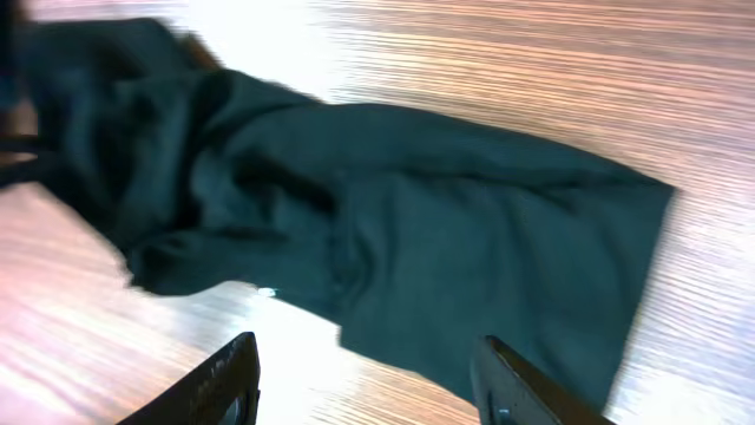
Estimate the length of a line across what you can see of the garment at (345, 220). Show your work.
Physical span ~ 44.1 cm
Endpoints: (40, 129), (634, 307)
Span in pixels = sqrt((634 - 40)**2 + (307 - 129)**2) = 620 px
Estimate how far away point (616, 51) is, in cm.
21.1
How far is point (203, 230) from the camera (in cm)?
27.5
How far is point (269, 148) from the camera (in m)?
0.27
